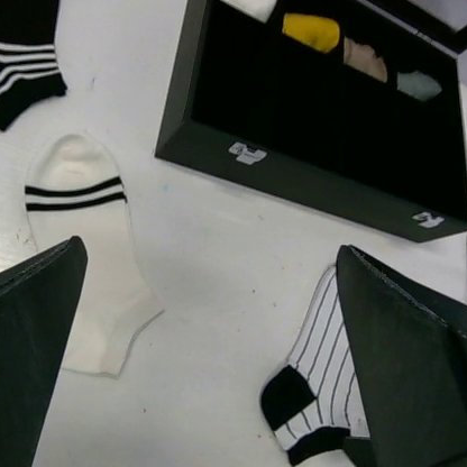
measured fingertip distance to the striped sock at column 312, row 408 ... 32.2 centimeters
end effector tip to the black box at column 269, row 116 distance ... 32.6 centimeters
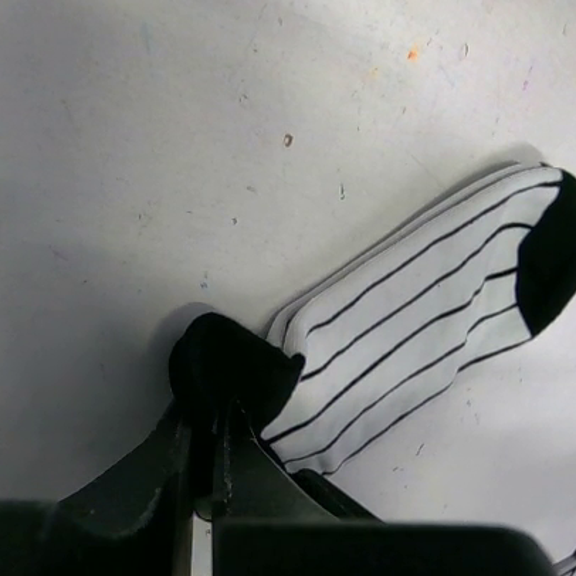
measured fingertip distance to the sock at column 473, row 280 ... 11.1 centimeters
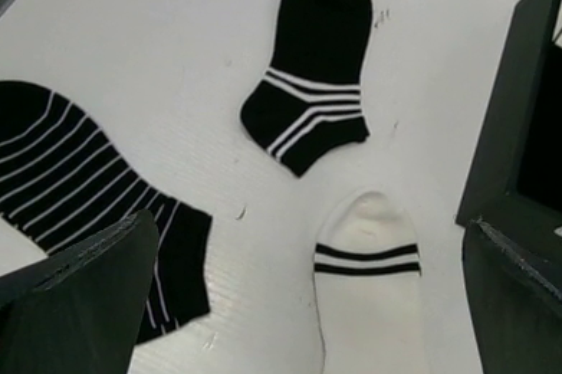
measured fingertip distance to the sock at column 40, row 161 ... 29.1 centimeters
